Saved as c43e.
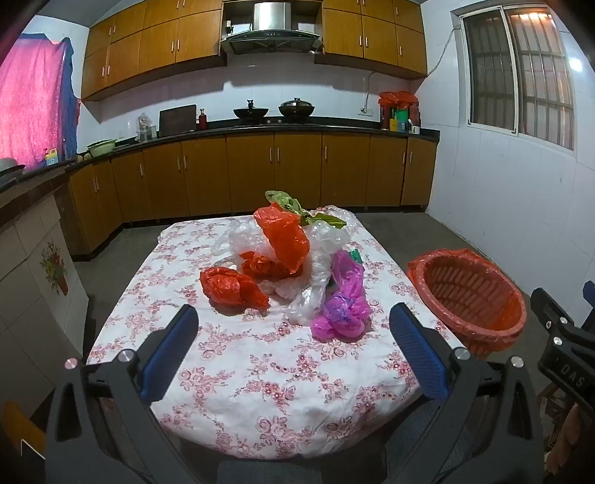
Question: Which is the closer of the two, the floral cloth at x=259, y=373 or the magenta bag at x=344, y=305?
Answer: the floral cloth

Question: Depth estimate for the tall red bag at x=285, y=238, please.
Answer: 0.33 m.

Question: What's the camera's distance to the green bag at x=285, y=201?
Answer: The green bag at x=285, y=201 sits about 0.46 m away.

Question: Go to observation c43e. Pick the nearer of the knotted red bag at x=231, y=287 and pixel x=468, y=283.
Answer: Closer: the knotted red bag at x=231, y=287

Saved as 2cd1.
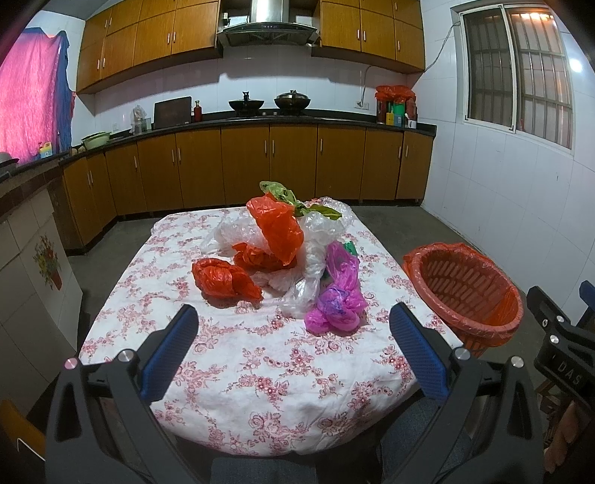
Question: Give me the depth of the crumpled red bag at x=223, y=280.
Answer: Maybe 0.31 m.

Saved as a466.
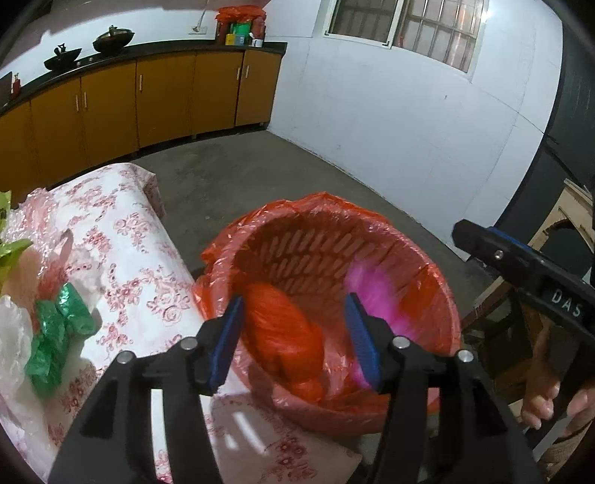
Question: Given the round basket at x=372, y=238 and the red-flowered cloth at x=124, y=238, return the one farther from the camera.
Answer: The round basket is deeper.

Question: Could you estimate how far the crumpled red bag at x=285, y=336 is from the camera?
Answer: 0.20 m from the camera.

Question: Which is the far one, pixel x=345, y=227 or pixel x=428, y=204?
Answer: Pixel x=428, y=204, it's more distant.

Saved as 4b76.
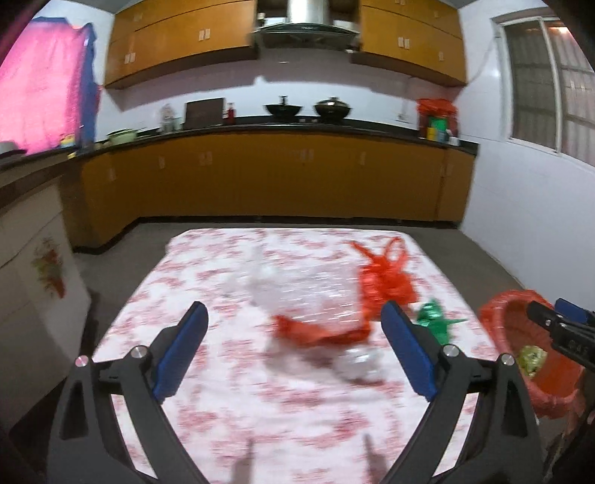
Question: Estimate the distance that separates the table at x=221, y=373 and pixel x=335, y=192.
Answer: ~1.62 m

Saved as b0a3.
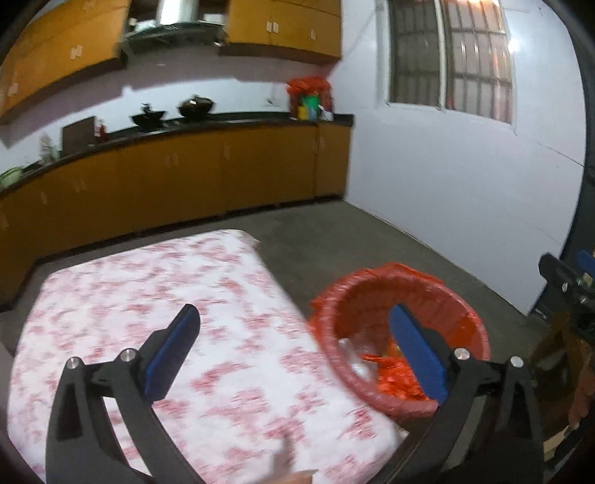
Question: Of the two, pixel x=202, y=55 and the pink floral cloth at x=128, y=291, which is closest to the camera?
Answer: It looks like the pink floral cloth at x=128, y=291 is nearer.

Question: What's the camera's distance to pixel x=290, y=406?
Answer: Maybe 0.19 m.

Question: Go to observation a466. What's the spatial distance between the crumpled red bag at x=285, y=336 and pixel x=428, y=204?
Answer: About 1.35 m apart.

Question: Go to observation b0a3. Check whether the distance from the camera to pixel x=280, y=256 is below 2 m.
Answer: yes

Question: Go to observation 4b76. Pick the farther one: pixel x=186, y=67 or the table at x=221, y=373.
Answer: My answer is pixel x=186, y=67.

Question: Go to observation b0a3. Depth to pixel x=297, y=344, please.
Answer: 0.27 m, roughly.

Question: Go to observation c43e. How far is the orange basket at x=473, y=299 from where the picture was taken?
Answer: The orange basket at x=473, y=299 sits about 0.46 m away.

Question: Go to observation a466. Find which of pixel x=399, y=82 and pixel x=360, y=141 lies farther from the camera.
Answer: I'd go with pixel x=360, y=141.

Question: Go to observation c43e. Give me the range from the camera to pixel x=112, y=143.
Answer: 1.66 m from the camera.

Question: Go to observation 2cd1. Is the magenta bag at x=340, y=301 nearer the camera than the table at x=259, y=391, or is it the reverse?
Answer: The table is closer to the camera.

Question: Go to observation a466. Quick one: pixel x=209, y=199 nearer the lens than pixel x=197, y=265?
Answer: no

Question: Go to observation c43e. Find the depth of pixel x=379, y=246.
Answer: 0.51 m.

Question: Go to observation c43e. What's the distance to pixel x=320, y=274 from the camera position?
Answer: About 0.33 m from the camera.

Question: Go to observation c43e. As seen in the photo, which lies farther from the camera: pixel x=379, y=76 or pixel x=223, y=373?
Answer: It would be pixel x=379, y=76.

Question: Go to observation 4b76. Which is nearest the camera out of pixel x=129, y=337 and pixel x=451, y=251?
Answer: Pixel x=129, y=337 is nearer.

